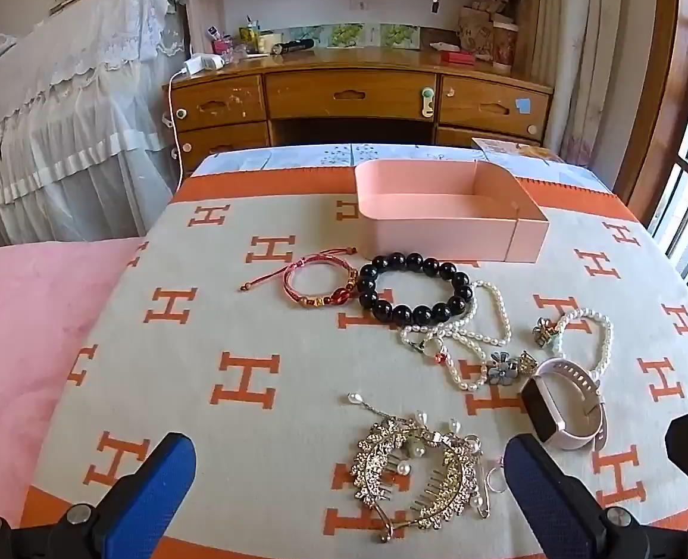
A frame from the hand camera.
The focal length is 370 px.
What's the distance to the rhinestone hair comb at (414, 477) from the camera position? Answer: Roughly 18.8 centimetres.
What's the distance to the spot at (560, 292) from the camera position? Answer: Roughly 30.0 centimetres.
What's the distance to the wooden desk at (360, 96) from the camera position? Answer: Roughly 96.9 centimetres.
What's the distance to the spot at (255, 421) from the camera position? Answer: Roughly 22.0 centimetres.
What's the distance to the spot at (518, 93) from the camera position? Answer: Roughly 87.5 centimetres.
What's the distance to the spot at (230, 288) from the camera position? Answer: Roughly 31.6 centimetres.
